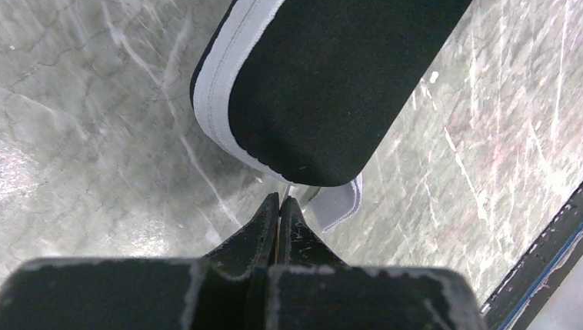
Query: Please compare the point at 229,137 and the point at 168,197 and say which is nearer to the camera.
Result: point at 229,137
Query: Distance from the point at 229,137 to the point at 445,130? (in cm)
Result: 17
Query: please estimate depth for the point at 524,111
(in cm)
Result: 26
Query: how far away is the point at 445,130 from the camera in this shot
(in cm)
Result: 22
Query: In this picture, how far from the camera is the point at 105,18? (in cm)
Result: 12
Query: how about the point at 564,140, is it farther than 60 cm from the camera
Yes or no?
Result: no
